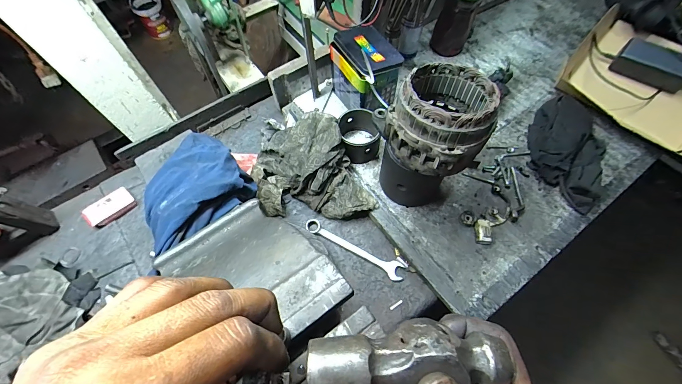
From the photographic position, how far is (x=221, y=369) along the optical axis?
0.117 metres

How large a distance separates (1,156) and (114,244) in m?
0.882

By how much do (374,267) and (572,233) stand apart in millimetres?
363

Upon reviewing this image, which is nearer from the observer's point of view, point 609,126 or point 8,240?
point 8,240

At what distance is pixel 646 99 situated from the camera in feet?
2.097

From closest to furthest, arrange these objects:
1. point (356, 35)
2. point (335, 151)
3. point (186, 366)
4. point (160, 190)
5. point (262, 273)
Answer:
point (186, 366)
point (262, 273)
point (160, 190)
point (335, 151)
point (356, 35)

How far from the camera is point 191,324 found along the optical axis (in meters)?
0.127

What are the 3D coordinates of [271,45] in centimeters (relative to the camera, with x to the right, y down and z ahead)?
(-35.1, -73.2, 149.7)

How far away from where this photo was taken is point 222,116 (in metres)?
0.688

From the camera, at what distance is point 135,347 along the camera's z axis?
112 millimetres

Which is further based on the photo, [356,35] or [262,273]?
[356,35]

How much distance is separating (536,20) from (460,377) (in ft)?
3.168

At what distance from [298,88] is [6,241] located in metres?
0.635

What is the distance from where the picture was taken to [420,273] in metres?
0.524

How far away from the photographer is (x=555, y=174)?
0.562 metres

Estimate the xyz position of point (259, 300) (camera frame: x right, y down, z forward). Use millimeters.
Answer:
(-43, 57, 157)

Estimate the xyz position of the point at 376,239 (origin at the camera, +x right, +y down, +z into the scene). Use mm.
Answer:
(68, 92, 576)

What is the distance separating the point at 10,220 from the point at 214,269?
0.461 m

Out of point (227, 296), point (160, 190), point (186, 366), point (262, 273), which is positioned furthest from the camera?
point (160, 190)

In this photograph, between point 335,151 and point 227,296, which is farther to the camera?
point 335,151

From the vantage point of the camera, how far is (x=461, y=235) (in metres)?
0.543

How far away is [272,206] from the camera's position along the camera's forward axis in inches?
22.84

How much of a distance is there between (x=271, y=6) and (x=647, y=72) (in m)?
1.051
